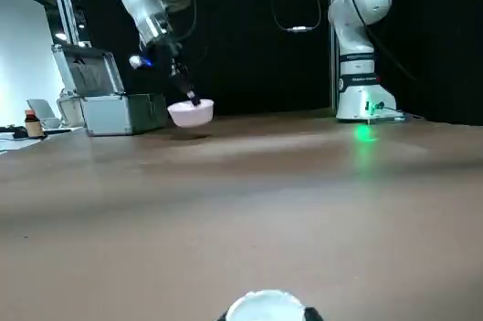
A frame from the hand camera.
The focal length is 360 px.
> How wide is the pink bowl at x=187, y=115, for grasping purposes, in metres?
The true width of the pink bowl at x=187, y=115 is 0.060 metres.
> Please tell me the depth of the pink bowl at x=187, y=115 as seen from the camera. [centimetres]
The pink bowl at x=187, y=115 is at a depth of 88.4 centimetres.
